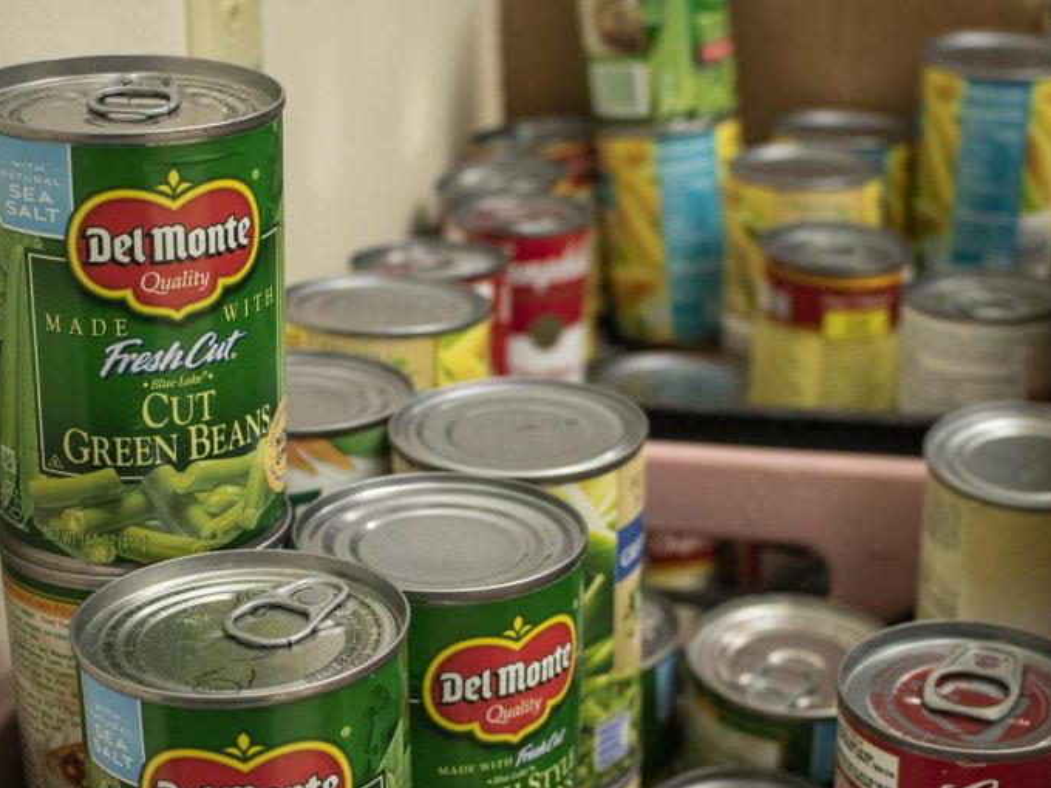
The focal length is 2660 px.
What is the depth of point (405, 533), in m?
0.675
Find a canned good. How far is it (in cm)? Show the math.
Location: (130, 302)
Endpoints: (116, 56), (139, 561)
Span in pixels = sqrt((139 - 116)**2 + (561 - 56)**2) = 506 px
Physical span ~ 11.6 cm
Distance = focal length * physical span / span in pixels = 2660 * 11.6 / 506 = 61.0 cm
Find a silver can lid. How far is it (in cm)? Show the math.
Location: (238, 628)
Endpoints: (71, 640), (408, 618)
Span in pixels = sqrt((408 - 71)**2 + (640 - 618)**2) = 338 px
Physical span ~ 7.5 cm
Distance = focal length * physical span / span in pixels = 2660 * 7.5 / 338 = 59.0 cm
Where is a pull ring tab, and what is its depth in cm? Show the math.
Location: (291, 601)
Endpoints: (226, 632), (350, 587)
Span in pixels = sqrt((350 - 226)**2 + (632 - 587)**2) = 132 px
Physical span ~ 3.0 cm
Distance = focal length * physical span / span in pixels = 2660 * 3.0 / 132 = 60.5 cm
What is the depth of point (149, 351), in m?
0.604
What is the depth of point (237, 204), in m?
0.603
